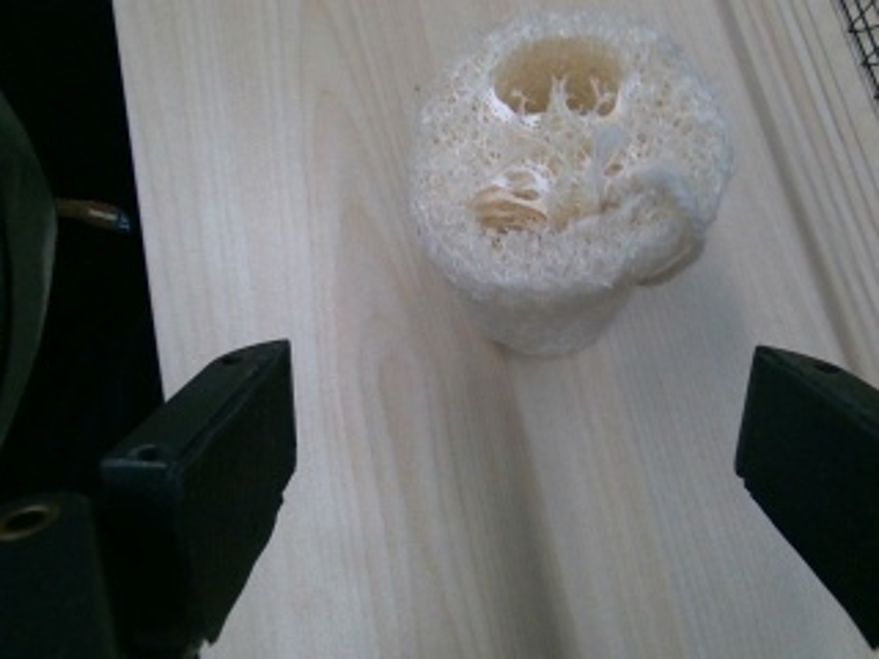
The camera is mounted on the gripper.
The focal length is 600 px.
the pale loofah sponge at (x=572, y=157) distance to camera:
11.2 centimetres
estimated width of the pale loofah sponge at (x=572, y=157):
5.9 centimetres
